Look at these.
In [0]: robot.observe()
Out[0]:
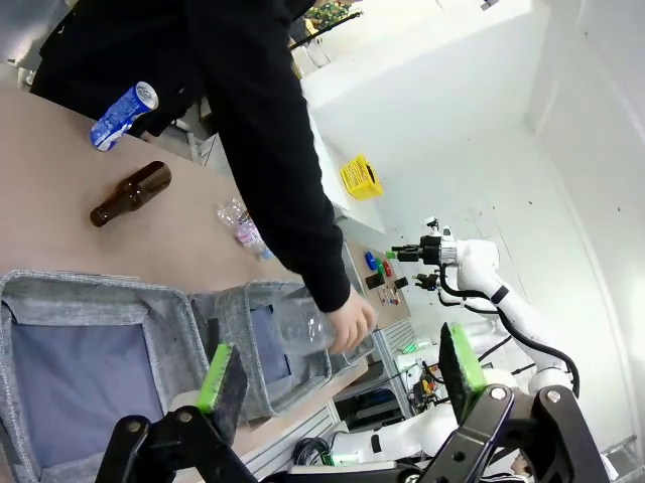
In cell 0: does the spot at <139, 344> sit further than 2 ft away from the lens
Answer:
no
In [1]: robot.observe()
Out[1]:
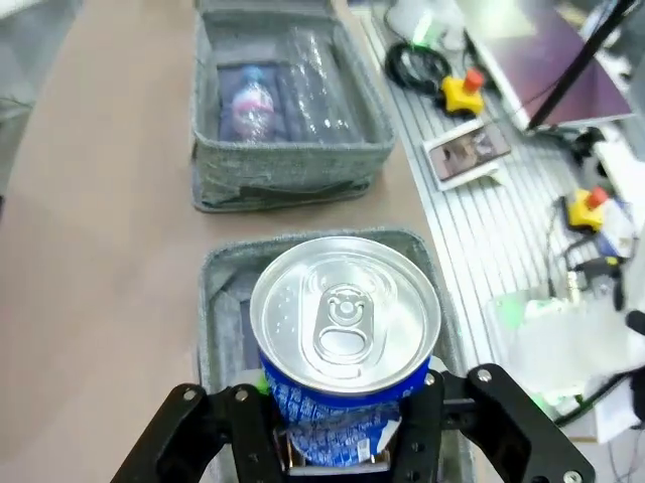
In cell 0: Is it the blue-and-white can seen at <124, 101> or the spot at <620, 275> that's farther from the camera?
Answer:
the spot at <620, 275>
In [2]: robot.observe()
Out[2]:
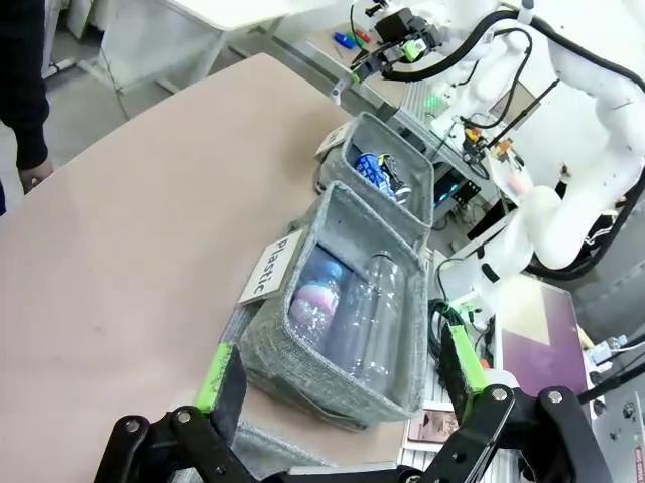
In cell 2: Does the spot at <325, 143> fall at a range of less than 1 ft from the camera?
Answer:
no
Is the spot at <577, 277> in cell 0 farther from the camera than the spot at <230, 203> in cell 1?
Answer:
yes
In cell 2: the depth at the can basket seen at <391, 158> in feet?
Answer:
roughly 2.8 ft
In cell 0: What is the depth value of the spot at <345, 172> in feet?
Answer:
roughly 8.2 ft
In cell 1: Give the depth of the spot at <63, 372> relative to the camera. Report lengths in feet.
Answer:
roughly 1.1 ft
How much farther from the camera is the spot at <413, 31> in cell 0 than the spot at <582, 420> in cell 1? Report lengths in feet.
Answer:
4.8 ft
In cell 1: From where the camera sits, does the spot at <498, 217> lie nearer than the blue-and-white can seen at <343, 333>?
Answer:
no
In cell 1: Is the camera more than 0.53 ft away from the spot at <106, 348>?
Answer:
yes
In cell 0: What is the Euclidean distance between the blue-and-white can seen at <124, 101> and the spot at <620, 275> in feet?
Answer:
roughly 11.1 ft
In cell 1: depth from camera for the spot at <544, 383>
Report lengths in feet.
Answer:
roughly 1.6 ft
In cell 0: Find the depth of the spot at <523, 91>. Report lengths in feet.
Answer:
roughly 8.4 ft
